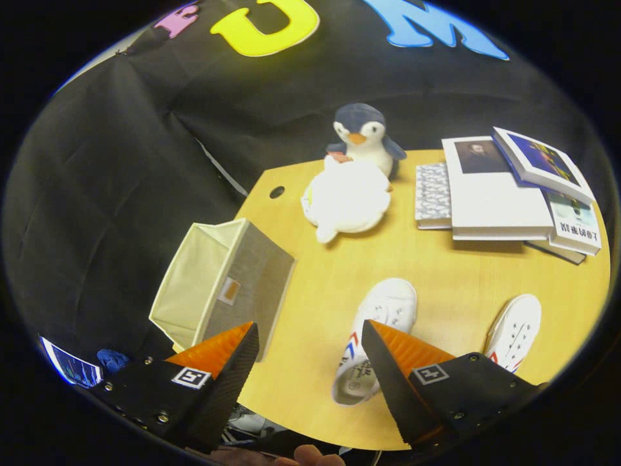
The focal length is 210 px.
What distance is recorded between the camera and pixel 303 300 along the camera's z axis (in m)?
0.398

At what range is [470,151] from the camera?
1.014 feet

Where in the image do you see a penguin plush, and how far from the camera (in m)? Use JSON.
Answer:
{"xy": [362, 136], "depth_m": 0.353}

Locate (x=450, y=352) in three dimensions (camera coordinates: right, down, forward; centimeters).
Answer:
(20.8, 19.8, 21.2)

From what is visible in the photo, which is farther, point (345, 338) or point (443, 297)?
point (345, 338)

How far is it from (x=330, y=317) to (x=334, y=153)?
1.303 feet

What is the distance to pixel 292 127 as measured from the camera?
63.9 cm

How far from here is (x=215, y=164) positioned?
3.321 feet

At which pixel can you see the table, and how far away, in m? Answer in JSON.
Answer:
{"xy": [440, 272], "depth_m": 0.301}

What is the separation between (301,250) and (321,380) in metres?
0.316

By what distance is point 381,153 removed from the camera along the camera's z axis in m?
0.393

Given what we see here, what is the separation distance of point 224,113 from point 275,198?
1.535ft

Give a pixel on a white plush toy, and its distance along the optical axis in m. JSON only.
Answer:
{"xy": [347, 199], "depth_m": 0.366}

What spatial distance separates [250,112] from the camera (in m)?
0.626

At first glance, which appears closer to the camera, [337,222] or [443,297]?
[443,297]

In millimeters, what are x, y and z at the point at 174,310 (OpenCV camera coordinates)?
(-298, 192, 367)

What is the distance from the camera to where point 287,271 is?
43.6cm

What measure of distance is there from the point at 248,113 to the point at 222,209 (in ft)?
1.980

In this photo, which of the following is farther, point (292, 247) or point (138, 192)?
point (138, 192)

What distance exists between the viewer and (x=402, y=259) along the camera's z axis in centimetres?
35.1

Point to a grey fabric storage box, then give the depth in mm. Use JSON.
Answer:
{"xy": [226, 285], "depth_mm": 278}
